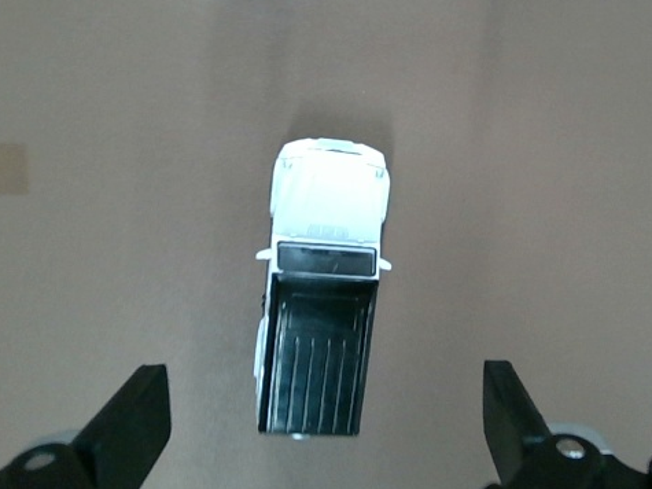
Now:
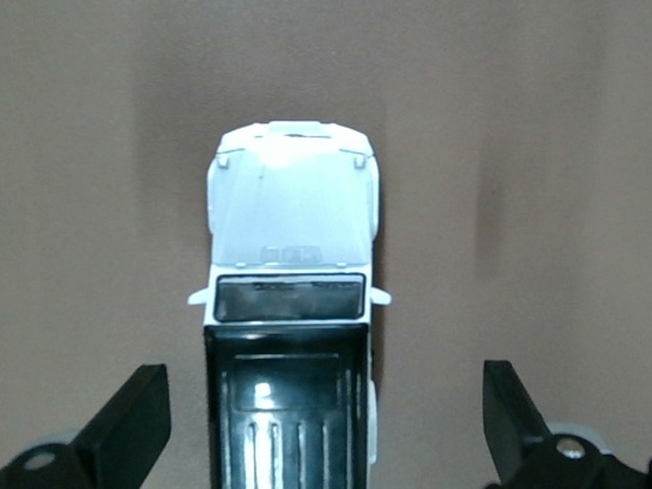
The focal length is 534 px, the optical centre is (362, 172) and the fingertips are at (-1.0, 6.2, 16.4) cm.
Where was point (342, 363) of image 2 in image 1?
[359, 304]
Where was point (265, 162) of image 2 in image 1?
[316, 167]
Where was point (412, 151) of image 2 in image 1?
[411, 167]
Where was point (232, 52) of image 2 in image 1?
[292, 86]
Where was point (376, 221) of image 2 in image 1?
[385, 214]
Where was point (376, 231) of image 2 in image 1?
[384, 221]
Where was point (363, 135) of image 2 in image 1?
[381, 154]
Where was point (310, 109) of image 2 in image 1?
[343, 130]
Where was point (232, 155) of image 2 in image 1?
[294, 160]
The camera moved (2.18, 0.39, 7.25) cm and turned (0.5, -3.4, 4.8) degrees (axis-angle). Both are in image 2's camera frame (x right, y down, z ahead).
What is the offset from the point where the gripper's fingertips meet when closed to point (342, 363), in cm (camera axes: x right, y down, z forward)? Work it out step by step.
In image 1: (359, 304)
Lens distortion: small
With the camera's turn undone = (359, 304) rotated by (-0.5, 3.4, -4.8) degrees = (402, 308)
Shift in x = 402 − 342 = 60 px
Pixels from centre = 402 − 362 = 40 px
Depth = (focal length × move right − pixels from centre × move ahead) / shift = (534 × 2.18 − 40 × 7.25) / 60 = (1164.12 − 290) / 60 = 874.12 / 60 = 14.6 cm
Right of the camera = (x − centre x) × depth / focal length = (342 − 362) × 14.6 / 534 = -0.5 cm
Down from the camera = (y − centre y) × depth / focal length = (363 − 172) × 14.6 / 534 = 5.2 cm
Offset = (right, down, depth) − fingertips = (-0.5, 5.2, 14.6) − (-1.0, 6.2, 16.4) = (0.5, -1.0, -1.8) cm
If I closed now, would that point be between the fingertips? maybe
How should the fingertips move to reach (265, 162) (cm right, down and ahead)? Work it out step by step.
In image 1: (316, 167)
Lens distortion: small
With the camera's turn undone = (316, 167) rotated by (-0.5, 3.4, -4.8) degrees = (348, 174)
Shift in x = 348 − 265 = 83 px
Pixels from centre = 348 − 362 = -14 px
Depth = (focal length × move right − pixels from centre × move ahead) / shift = (534 × 2.18 − (-14) × 7.25) / 83 = (1164.12 − (-101.5)) / 83 = 1265.62 / 83 = 15.2 cm
Right of the camera = (x − centre x) × depth / focal length = (265 − 362) × 15.2 / 534 = -2.8 cm
Down from the camera = (y − centre y) × depth / focal length = (162 − 172) × 15.2 / 534 = -0.3 cm
Offset = (right, down, depth) − fingertips = (-2.8, -0.3, 15.2) − (-1.0, 6.2, 16.4) = (-1.8, -6.5, -1.2) cm
If I closed now, would that point be between the fingertips? no
